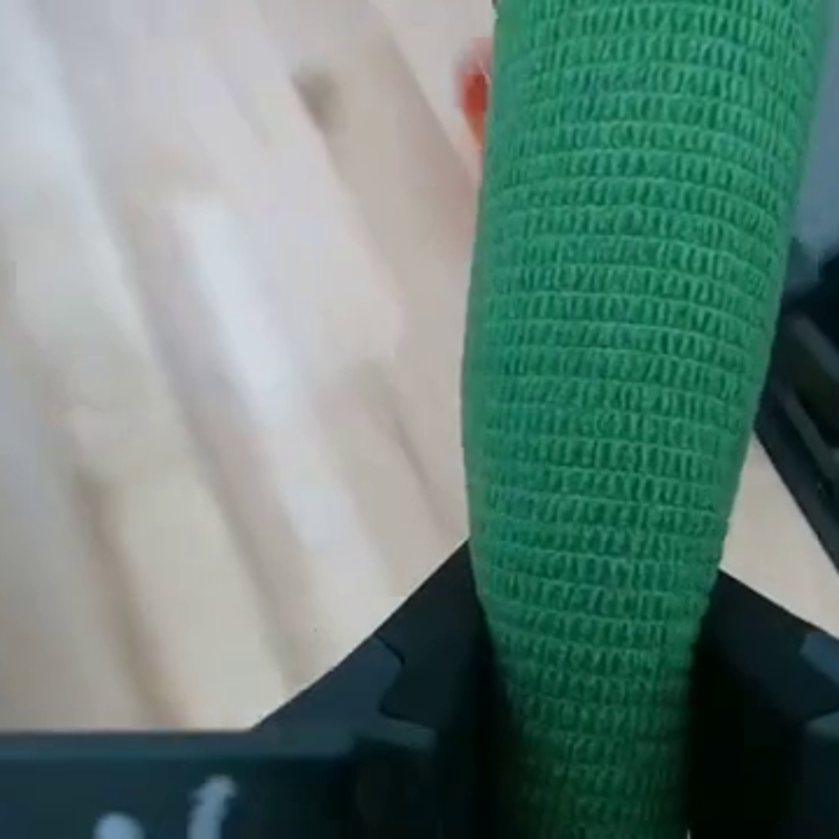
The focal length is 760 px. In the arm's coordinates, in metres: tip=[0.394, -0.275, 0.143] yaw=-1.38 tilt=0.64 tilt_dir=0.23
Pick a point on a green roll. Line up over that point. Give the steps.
Green roll: at (656, 92)
Where the gripper would land: (558, 558)
Offset right in the image ≈ 0.007 m
Offset up in the image ≈ 0.036 m
Image right, in the arm's axes = (cos(yaw), sin(yaw)) = (cos(-1.38), sin(-1.38)) = (0.190, -0.982)
Image up, in the arm's axes = (-sin(yaw), cos(yaw)) = (0.982, 0.190)
Move = offset right · image right + offset up · image up = 0.007 · (0.190, -0.982) + 0.036 · (0.982, 0.190) = (0.037, 0.000) m
New position = tip + move = (0.394, -0.275) + (0.037, 0.000) = (0.431, -0.275) m
Length of the move = √(0.037² + 0.000²) = 0.037 m
Lined up before the move (within 0.02 m)? 0.037 ≥ 0.02, so no
